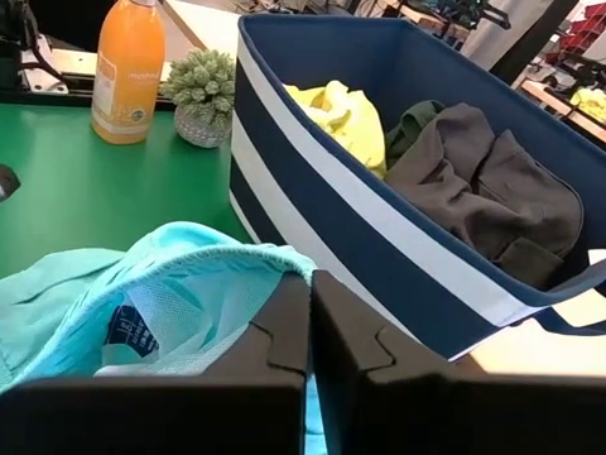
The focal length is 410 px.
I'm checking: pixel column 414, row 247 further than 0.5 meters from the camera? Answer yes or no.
No.
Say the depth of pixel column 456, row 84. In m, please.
0.530
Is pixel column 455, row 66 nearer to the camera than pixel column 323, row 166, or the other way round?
pixel column 323, row 166
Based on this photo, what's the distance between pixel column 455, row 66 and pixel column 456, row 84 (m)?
0.022
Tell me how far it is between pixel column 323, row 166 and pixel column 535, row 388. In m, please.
0.301
